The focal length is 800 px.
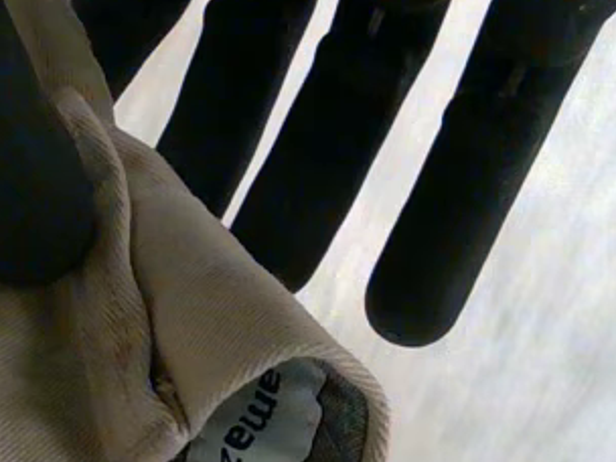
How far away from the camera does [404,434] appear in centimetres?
66.3

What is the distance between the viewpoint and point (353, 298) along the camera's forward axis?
2.261 feet

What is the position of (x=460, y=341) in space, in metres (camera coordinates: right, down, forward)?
(0.125, 0.093, 0.686)

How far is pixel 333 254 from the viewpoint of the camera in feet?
2.289

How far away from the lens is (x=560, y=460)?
26.25 inches

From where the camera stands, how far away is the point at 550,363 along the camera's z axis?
686 millimetres

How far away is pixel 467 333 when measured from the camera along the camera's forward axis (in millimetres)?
688

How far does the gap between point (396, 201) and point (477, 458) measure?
0.734 feet

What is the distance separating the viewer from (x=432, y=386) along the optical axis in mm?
675

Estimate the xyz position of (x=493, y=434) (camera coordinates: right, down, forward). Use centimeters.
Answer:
(14.9, 16.6, 66.9)

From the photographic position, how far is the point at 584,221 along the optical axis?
28.27 inches

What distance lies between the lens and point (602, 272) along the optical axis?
709 millimetres

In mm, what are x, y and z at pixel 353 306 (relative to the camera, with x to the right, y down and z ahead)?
(37, 65, 687)
